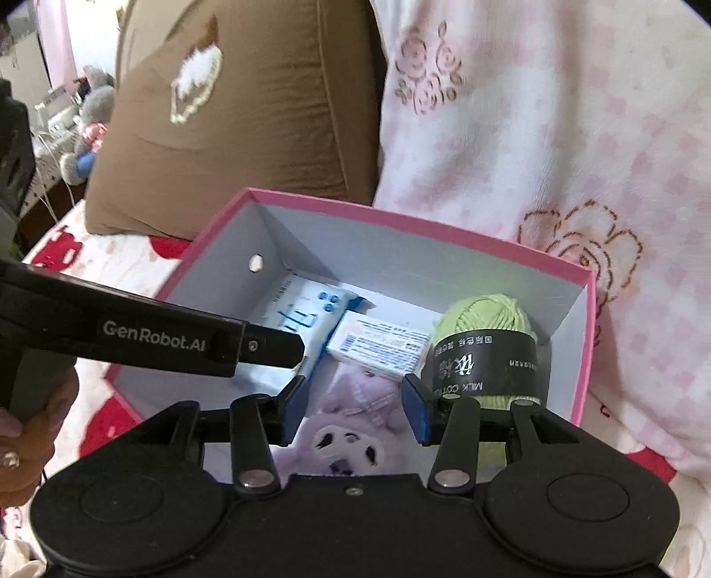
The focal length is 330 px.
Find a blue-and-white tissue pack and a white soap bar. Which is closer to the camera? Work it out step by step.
Blue-and-white tissue pack: at (302, 311), depth: about 29.1 cm
White soap bar: at (377, 345), depth: about 25.9 cm
Depths: 25.9 < 29.1
Answer: white soap bar
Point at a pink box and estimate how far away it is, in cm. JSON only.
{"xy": [400, 220], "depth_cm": 22.0}
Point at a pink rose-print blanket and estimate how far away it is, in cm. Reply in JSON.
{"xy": [555, 134], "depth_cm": 15.2}
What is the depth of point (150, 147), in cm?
36.6
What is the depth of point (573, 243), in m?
0.18
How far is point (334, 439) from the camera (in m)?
0.21
